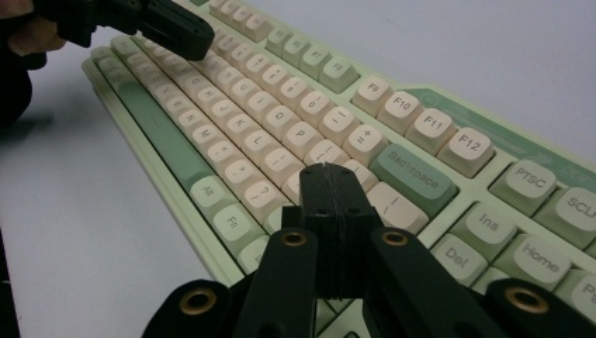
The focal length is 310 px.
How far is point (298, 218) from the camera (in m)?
0.084
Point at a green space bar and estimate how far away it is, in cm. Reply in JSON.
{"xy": [189, 166], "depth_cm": 16.5}
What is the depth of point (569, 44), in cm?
21.8
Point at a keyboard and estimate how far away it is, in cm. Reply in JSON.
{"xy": [231, 119], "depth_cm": 17.9}
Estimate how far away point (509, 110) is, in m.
0.190
